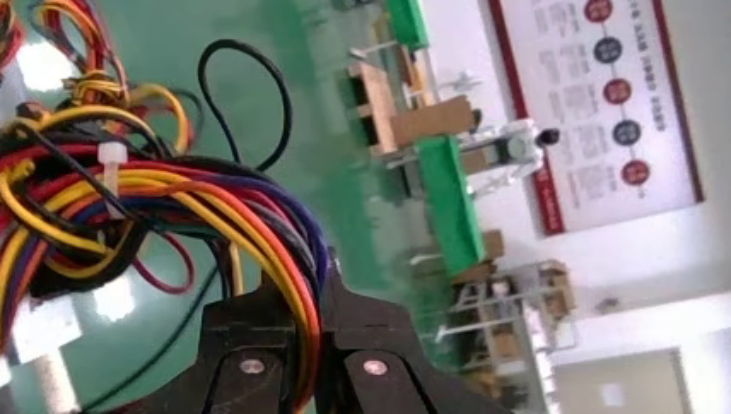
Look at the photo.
1. Which one is farther, camera-wise: pixel column 55, row 387 or pixel column 369, row 74? Reply in plain English.
From the camera's viewpoint, the farther of pixel column 55, row 387 and pixel column 369, row 74 is pixel column 369, row 74.
2. how far is pixel column 451, row 132 from pixel column 55, row 387 in real life
Roughly is fine. Reply in plain English.
The distance from pixel column 55, row 387 to pixel column 451, row 132 is 4.9 meters.
3. From pixel column 461, row 218, how far is pixel column 55, row 317? Roughly is fine. Reply in plain English.
The 3D distance between pixel column 461, row 218 and pixel column 55, row 317 comes to 5.0 meters.
4. What is the depth value of pixel column 41, row 329? Roughly is fine. Reply in plain English.
Pixel column 41, row 329 lies at roughly 0.5 meters from the camera.
5. How far is pixel column 451, row 132 from where the picture was taken? Roughly is fine. Reply in plain English.
As far as I can tell, pixel column 451, row 132 is 5.4 meters from the camera.
6. Estimate depth: pixel column 461, row 218. Roughly is fine. Reply in plain English.
The camera sees pixel column 461, row 218 at a depth of 5.4 meters.
